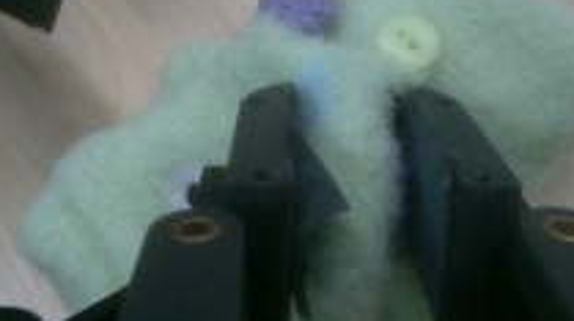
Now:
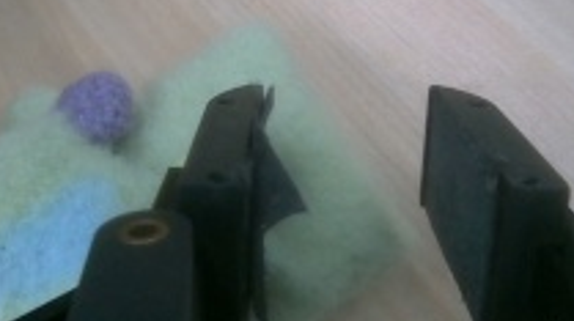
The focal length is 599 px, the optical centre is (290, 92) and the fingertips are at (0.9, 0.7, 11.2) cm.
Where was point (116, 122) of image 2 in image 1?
[324, 9]
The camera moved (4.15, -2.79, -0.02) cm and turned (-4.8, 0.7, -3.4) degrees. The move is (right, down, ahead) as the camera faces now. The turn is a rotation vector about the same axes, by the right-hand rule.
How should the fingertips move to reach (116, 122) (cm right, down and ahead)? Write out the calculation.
In image 1: (324, 9)
Lens distortion: small
Without the rotation = (324, 9) rotated by (4.8, -0.7, 3.4) degrees = (324, -41)
Parallax in x = 324 - 116 = 208 px
Pixels from centre = 324 - 290 = 34 px
Depth = (focal length × move right - pixels from centre × move ahead) / parallax = (599 × 4.15 - 34 × (-0.02)) / 208 = (2485.85 - (-0.68)) / 208 = 2486.53 / 208 = 12.0 cm
Right of the camera = (x - centre x) × depth / focal length = (116 - 290) × 12.0 / 599 = -3.5 cm
Down from the camera = (y - centre y) × depth / focal length = (122 - 92) × 12.0 / 599 = 0.6 cm
Offset = (right, down, depth) - fingertips = (-3.5, 0.6, 12.0) - (0.9, 0.7, 11.2) = (-4.4, -0.1, 0.8) cm
Between the fingers? maybe
